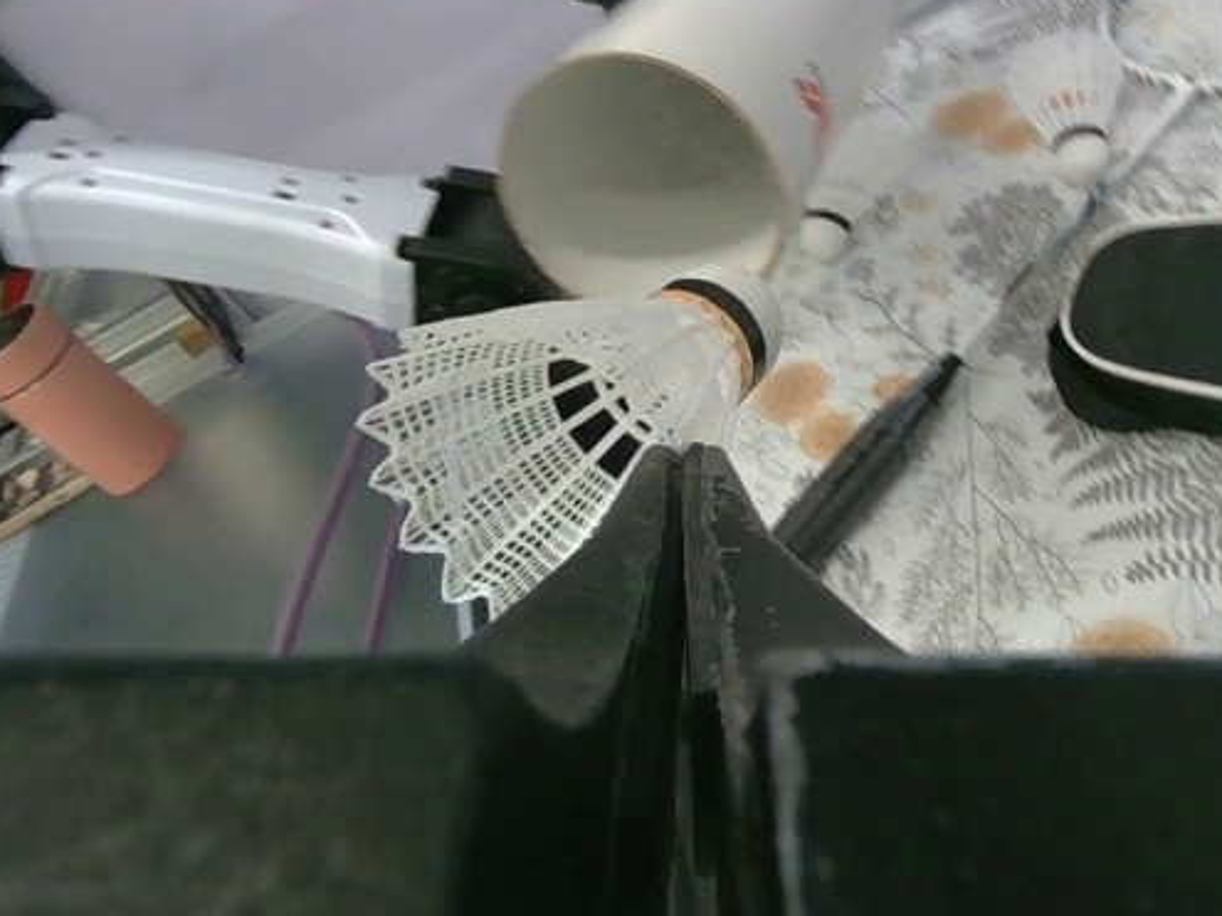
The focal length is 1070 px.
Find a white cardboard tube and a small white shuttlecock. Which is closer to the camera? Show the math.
White cardboard tube: pixel (670, 132), depth ≈ 23.2 cm
Small white shuttlecock: pixel (1070, 62), depth ≈ 63.0 cm
Compare the depths: 23.2 < 63.0
Closer: white cardboard tube
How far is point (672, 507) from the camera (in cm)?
11.7
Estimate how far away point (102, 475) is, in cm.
72.3
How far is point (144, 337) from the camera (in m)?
0.909
